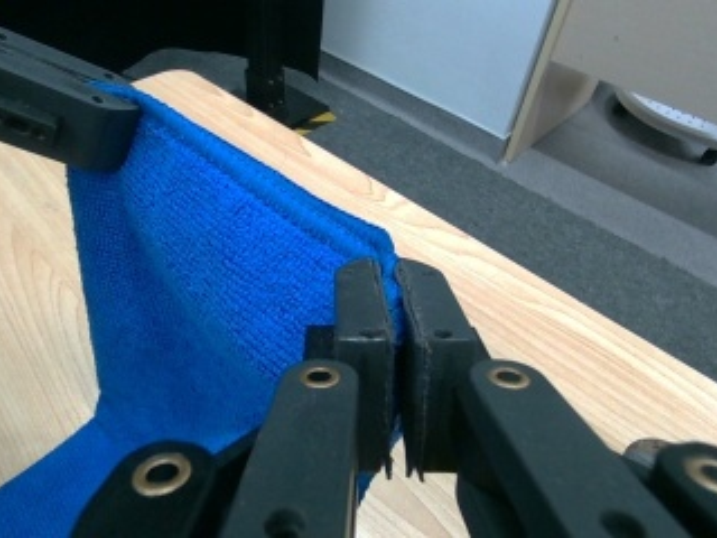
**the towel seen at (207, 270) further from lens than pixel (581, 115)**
No

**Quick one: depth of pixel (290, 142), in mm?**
It's about 440 mm away.

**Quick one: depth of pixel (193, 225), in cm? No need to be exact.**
Estimated at 14 cm.

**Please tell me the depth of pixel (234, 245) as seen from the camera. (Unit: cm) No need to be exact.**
13 cm from the camera.

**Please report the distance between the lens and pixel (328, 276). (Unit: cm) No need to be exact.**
Pixel (328, 276) sits about 11 cm away.

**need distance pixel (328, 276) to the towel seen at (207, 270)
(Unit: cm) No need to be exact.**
5 cm or so.

